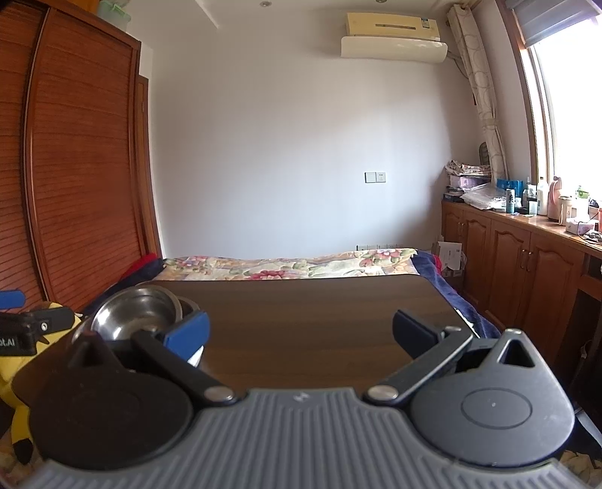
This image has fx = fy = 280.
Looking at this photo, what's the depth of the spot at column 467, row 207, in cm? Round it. I'd estimate 170 cm.
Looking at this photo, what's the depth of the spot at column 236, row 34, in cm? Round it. I'd estimate 188 cm.
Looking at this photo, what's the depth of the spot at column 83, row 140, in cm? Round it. I'd estimate 86 cm.
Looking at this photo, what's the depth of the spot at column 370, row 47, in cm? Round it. I'd estimate 171 cm.
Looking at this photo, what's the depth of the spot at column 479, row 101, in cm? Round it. I'd estimate 158 cm.
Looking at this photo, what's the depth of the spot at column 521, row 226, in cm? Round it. I'd estimate 111 cm.
